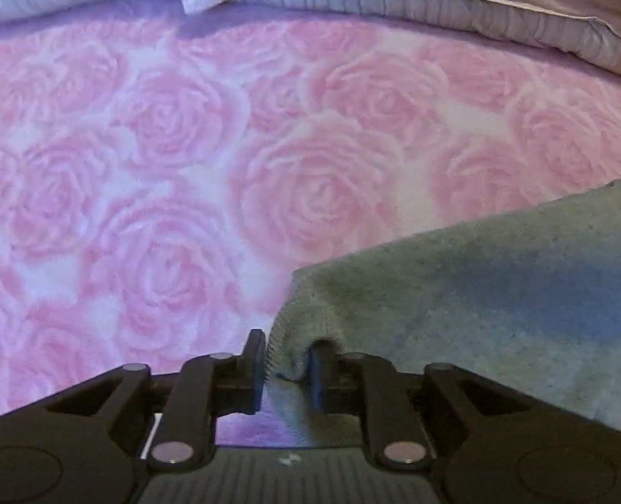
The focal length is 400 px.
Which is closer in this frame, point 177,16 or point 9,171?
point 9,171

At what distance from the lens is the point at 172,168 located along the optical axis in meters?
0.283

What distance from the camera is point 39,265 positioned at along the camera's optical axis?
0.241 metres

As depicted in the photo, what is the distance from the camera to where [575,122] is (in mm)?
347

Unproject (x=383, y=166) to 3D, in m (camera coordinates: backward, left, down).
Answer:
(-0.296, -0.056, -0.066)

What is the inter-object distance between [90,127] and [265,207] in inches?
6.99

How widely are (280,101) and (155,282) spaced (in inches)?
7.30

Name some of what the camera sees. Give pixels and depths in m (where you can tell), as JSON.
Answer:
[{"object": "pink rose-patterned blanket", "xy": [168, 172], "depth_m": 0.281}, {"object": "grey sock", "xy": [513, 289]}]

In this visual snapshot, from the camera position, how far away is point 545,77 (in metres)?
0.382

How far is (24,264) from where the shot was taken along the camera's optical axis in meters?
0.240

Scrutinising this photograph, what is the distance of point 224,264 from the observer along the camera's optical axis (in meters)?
0.251

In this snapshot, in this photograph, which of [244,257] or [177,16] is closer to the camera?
[244,257]

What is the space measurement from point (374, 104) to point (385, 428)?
0.312 metres

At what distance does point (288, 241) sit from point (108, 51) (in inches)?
12.04

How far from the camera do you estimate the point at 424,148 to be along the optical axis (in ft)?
1.010

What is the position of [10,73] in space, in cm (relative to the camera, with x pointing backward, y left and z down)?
(-33.1, 35.5, -21.5)

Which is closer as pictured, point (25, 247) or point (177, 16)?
point (25, 247)

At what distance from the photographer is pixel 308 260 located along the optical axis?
0.819ft
